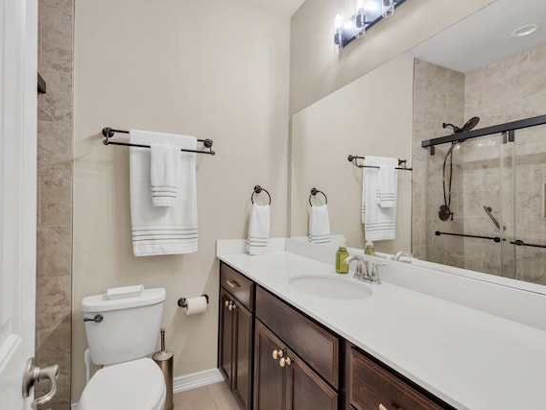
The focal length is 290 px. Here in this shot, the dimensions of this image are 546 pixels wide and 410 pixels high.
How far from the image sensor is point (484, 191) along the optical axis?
1.06 meters

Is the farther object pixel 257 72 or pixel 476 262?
pixel 257 72

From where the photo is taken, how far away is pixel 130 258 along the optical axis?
1788mm

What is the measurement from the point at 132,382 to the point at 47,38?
5.90 feet

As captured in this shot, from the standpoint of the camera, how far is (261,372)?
4.49ft

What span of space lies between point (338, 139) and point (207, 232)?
1054mm

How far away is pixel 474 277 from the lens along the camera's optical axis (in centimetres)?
107

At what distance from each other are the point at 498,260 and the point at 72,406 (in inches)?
88.6

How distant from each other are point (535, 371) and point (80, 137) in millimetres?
2107

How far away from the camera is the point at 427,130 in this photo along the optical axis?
4.17 ft

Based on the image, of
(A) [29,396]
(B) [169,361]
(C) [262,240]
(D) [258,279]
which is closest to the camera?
(A) [29,396]

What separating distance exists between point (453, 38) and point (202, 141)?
1.45m

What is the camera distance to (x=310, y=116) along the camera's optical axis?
207 centimetres

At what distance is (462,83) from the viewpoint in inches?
44.6

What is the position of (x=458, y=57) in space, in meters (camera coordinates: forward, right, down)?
(1.17, 0.74, -0.59)

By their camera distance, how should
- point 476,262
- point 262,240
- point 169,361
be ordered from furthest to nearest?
point 262,240
point 169,361
point 476,262

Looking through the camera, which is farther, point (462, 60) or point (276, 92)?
point (276, 92)

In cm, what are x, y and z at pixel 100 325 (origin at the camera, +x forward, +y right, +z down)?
(151, -88, 61)

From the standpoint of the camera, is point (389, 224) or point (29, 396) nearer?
point (29, 396)

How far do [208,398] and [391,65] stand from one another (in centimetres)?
218

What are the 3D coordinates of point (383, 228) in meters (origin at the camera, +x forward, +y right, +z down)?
(1.52, 0.57, 0.12)

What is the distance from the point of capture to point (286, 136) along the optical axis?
228cm

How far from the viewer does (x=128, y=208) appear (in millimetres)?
1780
